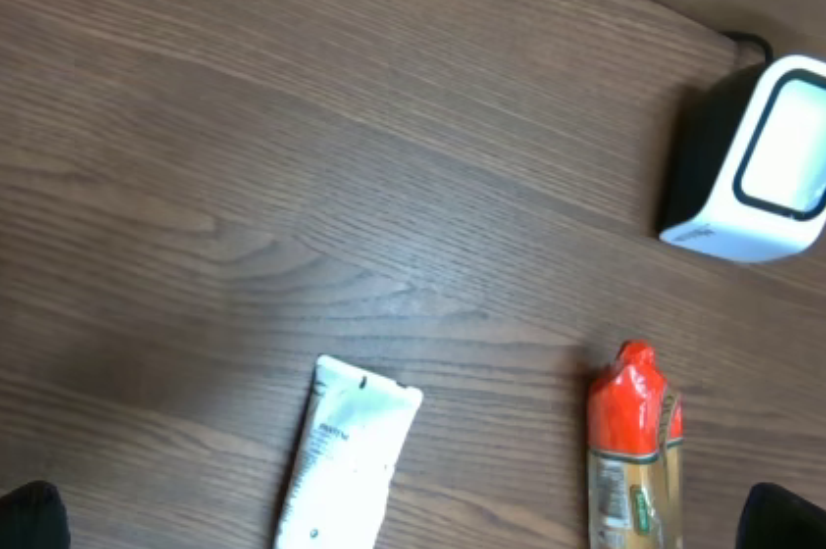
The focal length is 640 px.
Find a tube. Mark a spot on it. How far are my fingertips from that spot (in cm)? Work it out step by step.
Where the fingertips would meet: at (386, 520), depth ≈ 9.5 cm
Tube: at (360, 408), depth ≈ 39.2 cm
Ahead = object depth − fingertip depth = 39.2 − 9.5 = 29.7 cm
Right of the fingertips ≈ -1.9 cm
Down from the fingertips ≈ 3.6 cm
Straight-line distance = √(ahead² + right² + down²) = √(29.7² + (-1.9)² + 3.6²) = 30.0 cm
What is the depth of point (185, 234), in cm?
38.3
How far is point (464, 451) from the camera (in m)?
0.424
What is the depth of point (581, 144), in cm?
44.3
